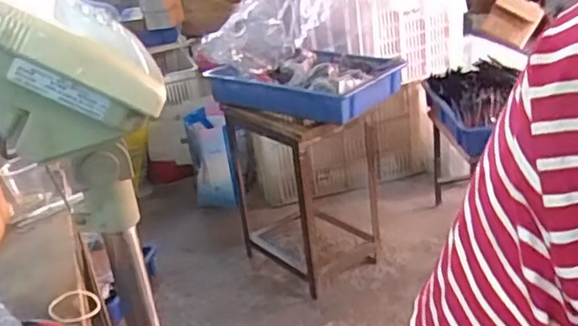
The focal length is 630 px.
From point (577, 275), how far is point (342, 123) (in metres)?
1.156

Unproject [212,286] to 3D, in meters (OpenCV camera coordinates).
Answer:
(-0.204, 0.328, 1.679)

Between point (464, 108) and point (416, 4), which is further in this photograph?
point (416, 4)

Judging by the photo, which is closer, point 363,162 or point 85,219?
point 85,219

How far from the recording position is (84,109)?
1.687 feet

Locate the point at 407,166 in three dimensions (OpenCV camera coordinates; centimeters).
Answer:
(39.0, 1.1, 205.0)

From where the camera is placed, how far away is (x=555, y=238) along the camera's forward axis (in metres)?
0.226

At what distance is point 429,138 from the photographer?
2038mm

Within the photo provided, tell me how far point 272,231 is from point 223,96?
45.1 centimetres

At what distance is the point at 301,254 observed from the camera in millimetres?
1782

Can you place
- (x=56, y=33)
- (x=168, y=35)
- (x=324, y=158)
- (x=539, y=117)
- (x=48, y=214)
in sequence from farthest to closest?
(x=168, y=35) > (x=324, y=158) > (x=48, y=214) > (x=56, y=33) > (x=539, y=117)

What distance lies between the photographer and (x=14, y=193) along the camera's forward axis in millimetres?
796

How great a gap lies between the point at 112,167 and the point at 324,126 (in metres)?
0.788

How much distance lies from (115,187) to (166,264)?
1150 mm

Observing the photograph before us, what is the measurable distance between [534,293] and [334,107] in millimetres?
1149

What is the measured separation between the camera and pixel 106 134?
1.808 ft

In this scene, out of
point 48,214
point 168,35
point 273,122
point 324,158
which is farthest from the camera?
point 168,35

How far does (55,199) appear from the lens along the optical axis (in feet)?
2.556

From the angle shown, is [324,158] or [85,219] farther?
[324,158]

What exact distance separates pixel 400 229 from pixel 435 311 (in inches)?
59.66

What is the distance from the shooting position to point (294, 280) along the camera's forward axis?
1.659 metres

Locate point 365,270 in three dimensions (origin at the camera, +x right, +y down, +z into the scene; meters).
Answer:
(0.202, 0.284, 1.652)

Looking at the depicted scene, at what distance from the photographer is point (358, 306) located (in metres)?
1.543
